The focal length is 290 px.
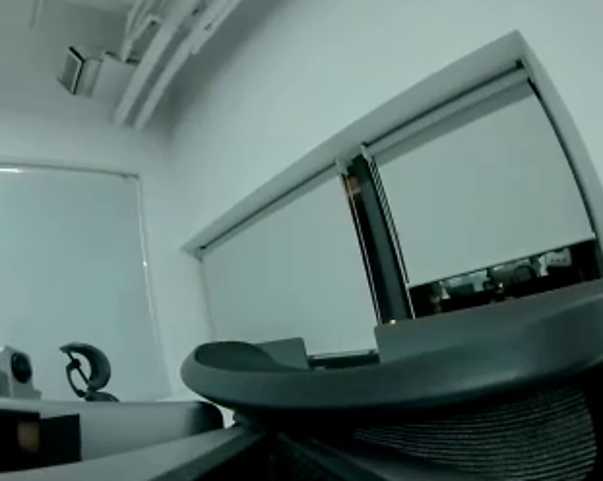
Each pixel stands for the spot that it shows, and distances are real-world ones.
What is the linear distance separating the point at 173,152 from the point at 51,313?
4.803 ft

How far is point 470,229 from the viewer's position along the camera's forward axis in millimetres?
985

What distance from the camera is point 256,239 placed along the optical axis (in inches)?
65.24

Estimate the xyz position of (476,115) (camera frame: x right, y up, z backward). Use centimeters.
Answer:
(63.6, 47.1, -98.2)

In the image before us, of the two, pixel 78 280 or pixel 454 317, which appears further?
pixel 78 280

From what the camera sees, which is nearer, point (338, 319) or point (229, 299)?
point (338, 319)

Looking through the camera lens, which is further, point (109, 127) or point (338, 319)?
point (109, 127)

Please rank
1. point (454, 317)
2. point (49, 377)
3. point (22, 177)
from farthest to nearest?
point (22, 177)
point (49, 377)
point (454, 317)

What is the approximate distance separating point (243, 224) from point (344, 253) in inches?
29.00

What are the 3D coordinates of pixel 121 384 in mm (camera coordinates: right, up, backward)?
(-1077, -839, -1421)

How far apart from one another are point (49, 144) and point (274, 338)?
6.451 ft

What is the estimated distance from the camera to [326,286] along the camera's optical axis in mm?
1323

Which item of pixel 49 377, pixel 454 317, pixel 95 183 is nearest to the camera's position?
pixel 454 317

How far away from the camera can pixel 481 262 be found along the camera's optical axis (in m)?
0.951

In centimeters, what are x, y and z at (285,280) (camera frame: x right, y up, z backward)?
(-7.9, -20.3, -149.3)

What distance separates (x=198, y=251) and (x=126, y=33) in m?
1.638

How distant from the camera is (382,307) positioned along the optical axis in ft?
3.869

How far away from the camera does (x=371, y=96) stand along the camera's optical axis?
106.4 centimetres

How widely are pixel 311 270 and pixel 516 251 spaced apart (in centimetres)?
85.5

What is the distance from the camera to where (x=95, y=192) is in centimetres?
173.1

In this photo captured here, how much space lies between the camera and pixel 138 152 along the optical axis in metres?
2.033

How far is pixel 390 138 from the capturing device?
46.65 inches

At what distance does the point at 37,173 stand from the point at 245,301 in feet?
5.241
